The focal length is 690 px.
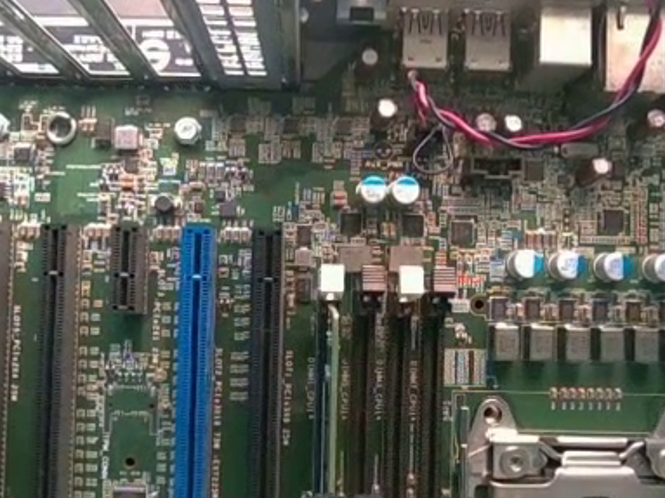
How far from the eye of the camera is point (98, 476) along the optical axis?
0.660ft

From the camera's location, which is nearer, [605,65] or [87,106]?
[605,65]

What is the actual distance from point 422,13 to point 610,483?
0.14 metres

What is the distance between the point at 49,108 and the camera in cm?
20.6

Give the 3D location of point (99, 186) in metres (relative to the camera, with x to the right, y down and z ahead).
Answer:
(-0.071, -0.019, 0.206)

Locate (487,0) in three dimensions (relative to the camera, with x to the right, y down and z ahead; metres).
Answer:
(0.042, -0.067, 0.186)

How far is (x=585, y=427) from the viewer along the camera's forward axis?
208 millimetres

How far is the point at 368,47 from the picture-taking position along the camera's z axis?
206mm

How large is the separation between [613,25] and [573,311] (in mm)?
83

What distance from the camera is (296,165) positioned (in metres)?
0.21

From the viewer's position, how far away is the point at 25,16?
0.16 m

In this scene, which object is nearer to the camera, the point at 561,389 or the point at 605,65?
the point at 605,65

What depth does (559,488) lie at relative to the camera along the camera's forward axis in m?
0.20

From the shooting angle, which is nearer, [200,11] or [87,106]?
[200,11]

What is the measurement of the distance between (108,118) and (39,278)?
0.05 meters

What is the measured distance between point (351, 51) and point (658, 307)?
12.2 centimetres

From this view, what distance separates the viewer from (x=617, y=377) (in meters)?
0.21
